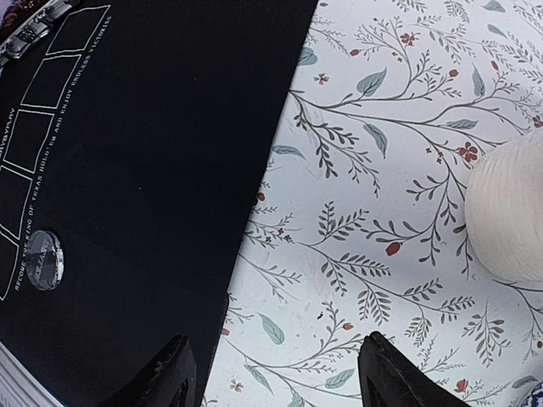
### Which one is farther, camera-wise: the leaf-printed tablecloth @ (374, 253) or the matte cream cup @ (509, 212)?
the leaf-printed tablecloth

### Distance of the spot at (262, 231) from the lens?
195 mm

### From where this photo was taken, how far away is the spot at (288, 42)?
212 mm

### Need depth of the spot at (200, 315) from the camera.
192 mm

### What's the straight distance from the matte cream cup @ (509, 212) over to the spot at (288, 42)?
201 mm

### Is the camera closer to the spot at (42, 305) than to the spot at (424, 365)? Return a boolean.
false

